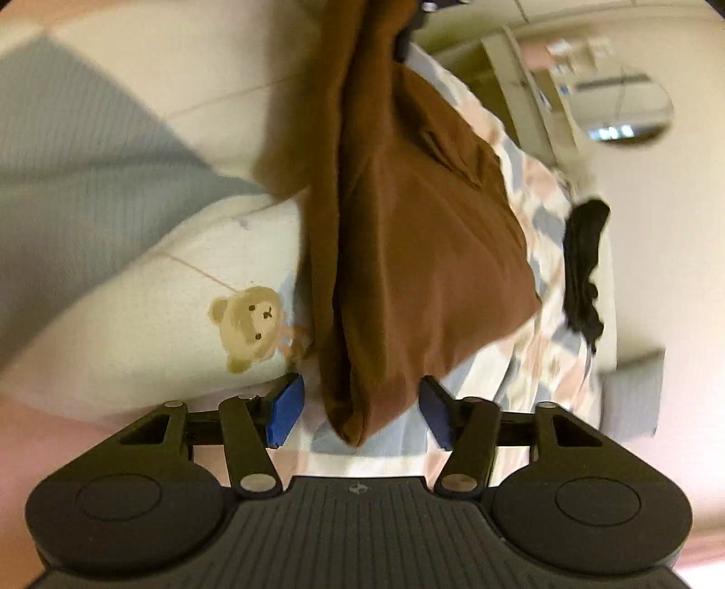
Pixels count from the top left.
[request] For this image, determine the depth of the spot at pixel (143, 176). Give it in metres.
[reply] 0.103 metres.
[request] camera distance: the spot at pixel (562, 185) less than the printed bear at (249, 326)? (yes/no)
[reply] no
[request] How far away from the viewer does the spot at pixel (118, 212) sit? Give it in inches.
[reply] About 3.8 inches.
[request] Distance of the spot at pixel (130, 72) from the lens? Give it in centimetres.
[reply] Maybe 8.7 centimetres.
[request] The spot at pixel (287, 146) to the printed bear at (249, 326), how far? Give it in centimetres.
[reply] ~9.3 centimetres
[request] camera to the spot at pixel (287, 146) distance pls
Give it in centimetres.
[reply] That's 15.4 centimetres.
